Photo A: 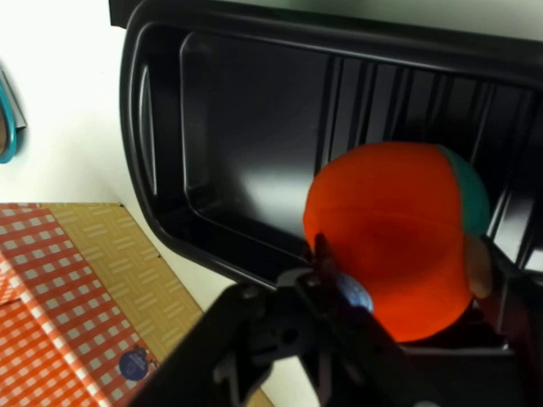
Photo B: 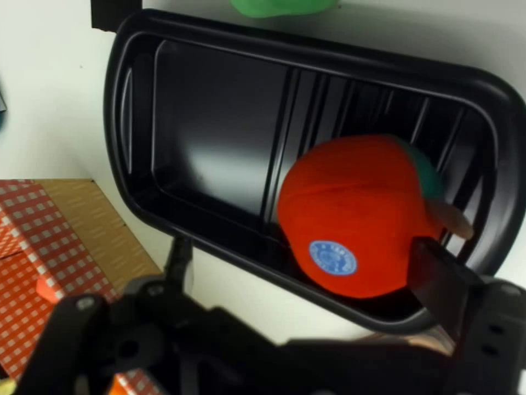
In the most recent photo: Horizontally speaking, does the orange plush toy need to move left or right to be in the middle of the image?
left
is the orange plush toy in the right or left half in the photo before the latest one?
right
